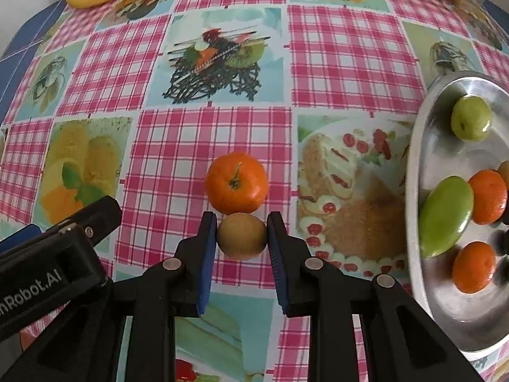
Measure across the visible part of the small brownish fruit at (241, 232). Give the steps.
Actual size ≈ 2.4 cm
Endpoints: (241, 212), (241, 261)
Size in pixels = 261 − 212 = 49 px
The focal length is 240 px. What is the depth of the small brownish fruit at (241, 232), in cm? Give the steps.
Depth = focal length × actual size ÷ size in pixels = 240 × 2.4 ÷ 49 = 11.8 cm
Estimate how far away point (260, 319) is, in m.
0.127
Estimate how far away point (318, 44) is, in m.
0.186
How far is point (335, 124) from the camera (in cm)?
16.2
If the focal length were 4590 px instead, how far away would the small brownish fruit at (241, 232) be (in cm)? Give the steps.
Depth = focal length × actual size ÷ size in pixels = 4590 × 2.4 ÷ 49 = 224.8 cm
